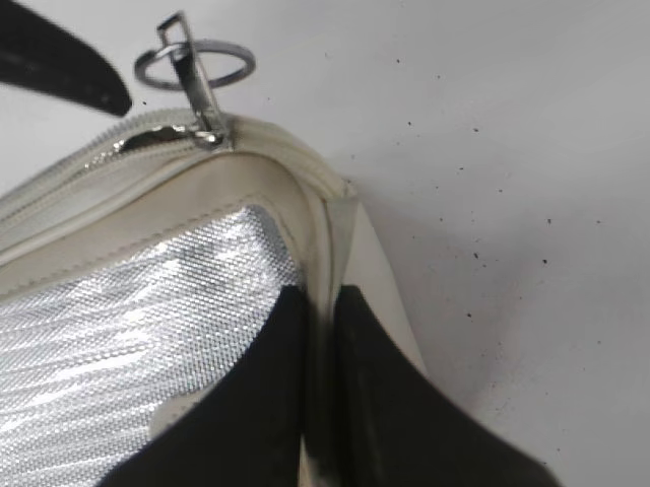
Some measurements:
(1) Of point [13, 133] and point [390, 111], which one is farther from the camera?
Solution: point [13, 133]
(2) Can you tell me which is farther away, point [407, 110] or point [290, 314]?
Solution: point [407, 110]
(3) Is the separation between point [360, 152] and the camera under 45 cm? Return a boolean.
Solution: True
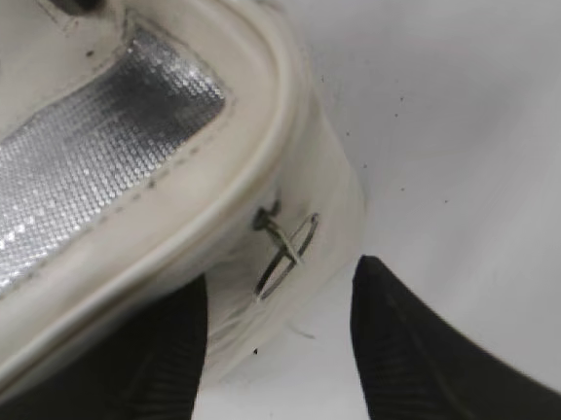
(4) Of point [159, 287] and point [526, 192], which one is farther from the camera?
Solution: point [526, 192]
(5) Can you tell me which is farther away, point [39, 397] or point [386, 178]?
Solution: point [386, 178]
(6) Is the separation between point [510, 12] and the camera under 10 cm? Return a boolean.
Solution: False
